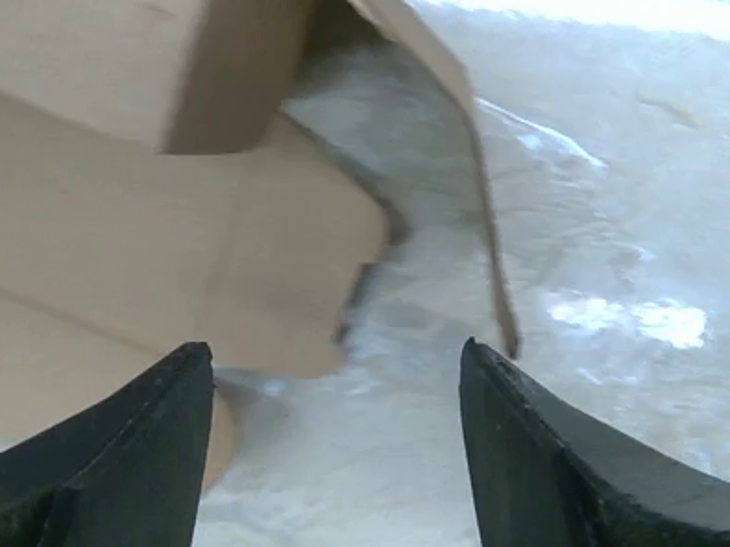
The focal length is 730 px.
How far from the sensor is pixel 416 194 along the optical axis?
0.223 metres

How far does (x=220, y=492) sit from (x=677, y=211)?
176 millimetres

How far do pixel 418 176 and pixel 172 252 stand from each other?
0.083 m

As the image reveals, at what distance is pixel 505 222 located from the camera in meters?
0.223

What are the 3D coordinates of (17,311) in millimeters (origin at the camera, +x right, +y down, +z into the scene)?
(-120, 13, 245)

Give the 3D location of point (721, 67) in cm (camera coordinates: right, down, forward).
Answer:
(10.0, -5.8, 20.7)

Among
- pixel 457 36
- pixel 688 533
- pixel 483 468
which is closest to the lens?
pixel 688 533

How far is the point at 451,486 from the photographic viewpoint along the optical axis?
0.245 m

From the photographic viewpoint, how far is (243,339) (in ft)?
0.787

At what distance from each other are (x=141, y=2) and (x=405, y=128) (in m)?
0.105

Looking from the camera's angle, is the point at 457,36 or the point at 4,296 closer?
the point at 457,36

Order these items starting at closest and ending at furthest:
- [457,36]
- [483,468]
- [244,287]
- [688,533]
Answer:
[688,533]
[483,468]
[457,36]
[244,287]

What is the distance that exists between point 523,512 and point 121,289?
0.176 meters

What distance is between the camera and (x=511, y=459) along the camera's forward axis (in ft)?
0.349

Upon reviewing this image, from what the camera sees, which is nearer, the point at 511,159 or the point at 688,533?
the point at 688,533

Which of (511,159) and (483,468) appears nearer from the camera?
(483,468)

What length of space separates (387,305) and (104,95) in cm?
12.2

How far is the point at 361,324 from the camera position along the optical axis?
0.770 ft

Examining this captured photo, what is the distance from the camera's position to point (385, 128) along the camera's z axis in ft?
0.720

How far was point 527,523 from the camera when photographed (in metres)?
0.098

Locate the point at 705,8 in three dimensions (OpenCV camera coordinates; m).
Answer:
(0.094, -0.074, 0.203)

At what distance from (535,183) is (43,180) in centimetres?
15.6

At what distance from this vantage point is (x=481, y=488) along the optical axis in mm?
129
